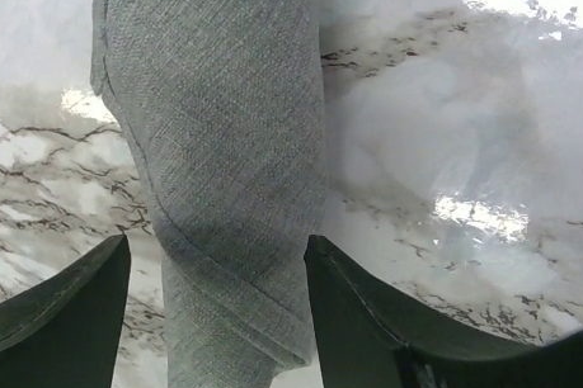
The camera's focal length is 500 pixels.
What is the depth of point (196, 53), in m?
0.137
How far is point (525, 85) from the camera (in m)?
0.147
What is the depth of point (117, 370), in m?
0.246
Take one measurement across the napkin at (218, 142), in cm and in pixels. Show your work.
Real size ≈ 6.2 cm
Opposite edges: (128, 142), (321, 142)
Size in pixels = 321 - 128 = 193 px
